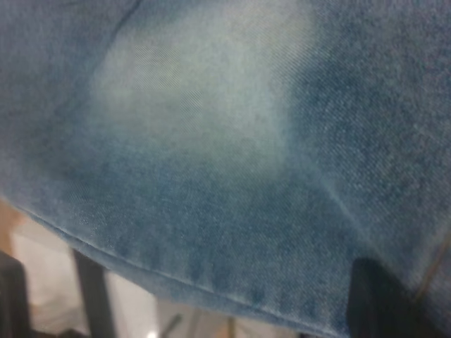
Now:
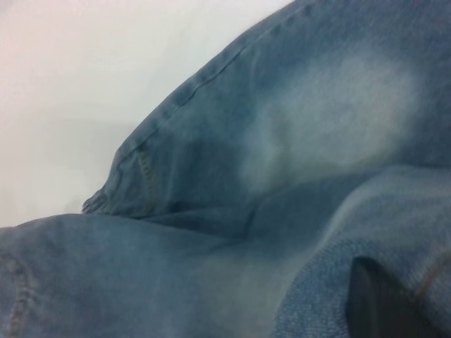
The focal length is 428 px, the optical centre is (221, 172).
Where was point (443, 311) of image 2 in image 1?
on the gripper
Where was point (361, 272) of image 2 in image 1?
on the gripper
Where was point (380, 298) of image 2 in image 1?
on the gripper
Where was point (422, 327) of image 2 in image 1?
on the gripper
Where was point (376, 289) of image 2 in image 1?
on the gripper
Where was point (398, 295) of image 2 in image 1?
on the gripper
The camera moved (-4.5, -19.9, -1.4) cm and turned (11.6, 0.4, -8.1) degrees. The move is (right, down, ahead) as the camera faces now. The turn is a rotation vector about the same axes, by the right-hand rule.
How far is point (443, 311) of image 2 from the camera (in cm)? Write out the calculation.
Same point in image 1: it moves with the camera, so can't triangulate
Estimated depth ≈ 10.6 cm
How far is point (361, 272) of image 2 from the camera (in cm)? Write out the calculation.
Same point in image 1: it moves with the camera, so can't triangulate
Estimated depth ≈ 11.6 cm
